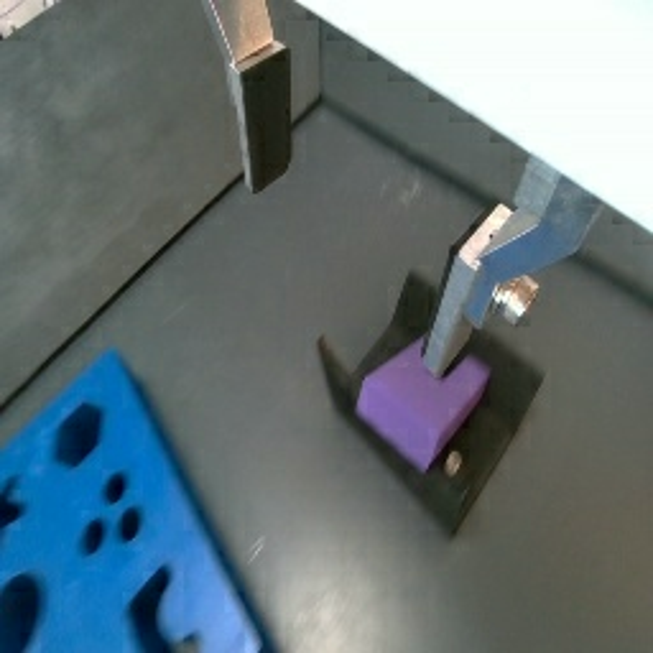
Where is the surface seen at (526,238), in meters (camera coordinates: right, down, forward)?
(0.050, -0.016, 0.096)

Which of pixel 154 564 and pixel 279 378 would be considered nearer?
pixel 154 564

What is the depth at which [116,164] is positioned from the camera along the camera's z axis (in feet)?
1.414

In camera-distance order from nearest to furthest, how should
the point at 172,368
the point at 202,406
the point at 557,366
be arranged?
1. the point at 557,366
2. the point at 202,406
3. the point at 172,368

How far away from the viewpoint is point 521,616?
0.833 ft

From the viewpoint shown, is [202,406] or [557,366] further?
[202,406]

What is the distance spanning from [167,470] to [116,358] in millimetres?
102

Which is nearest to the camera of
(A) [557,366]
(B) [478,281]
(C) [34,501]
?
(B) [478,281]

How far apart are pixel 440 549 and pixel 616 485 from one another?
12.7 centimetres

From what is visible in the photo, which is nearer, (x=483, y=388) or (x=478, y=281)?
(x=478, y=281)

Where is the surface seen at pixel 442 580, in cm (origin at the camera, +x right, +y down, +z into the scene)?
(8.4, 12.9, 27.0)

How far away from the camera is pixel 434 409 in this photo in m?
0.248

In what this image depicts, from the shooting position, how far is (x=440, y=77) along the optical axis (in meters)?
0.076

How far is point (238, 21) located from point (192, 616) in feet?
0.789

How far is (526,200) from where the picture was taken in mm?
97

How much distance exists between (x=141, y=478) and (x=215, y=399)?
0.297ft

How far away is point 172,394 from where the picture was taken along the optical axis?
37.5 centimetres

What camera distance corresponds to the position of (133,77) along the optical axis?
43.4 centimetres

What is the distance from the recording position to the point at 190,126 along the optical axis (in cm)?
46.0

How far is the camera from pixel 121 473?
0.963ft

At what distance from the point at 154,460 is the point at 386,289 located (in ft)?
0.754

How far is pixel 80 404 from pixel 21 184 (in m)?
0.199

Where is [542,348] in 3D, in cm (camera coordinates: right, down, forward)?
(18.6, 1.2, 33.0)
